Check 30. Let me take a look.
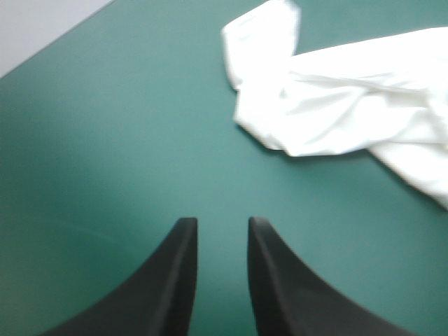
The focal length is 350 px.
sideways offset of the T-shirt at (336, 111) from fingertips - Right 13.4 cm
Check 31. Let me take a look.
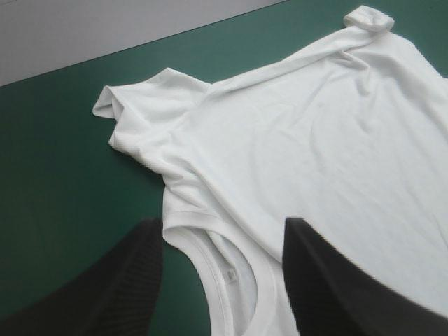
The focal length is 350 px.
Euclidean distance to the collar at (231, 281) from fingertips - 33.0 cm
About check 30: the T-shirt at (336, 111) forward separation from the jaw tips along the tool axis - 28.9 cm
